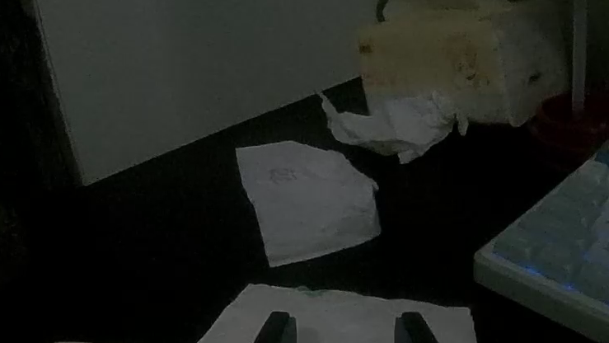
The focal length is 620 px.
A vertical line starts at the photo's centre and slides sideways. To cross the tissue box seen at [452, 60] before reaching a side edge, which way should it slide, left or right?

right

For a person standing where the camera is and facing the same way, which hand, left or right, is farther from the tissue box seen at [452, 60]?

left

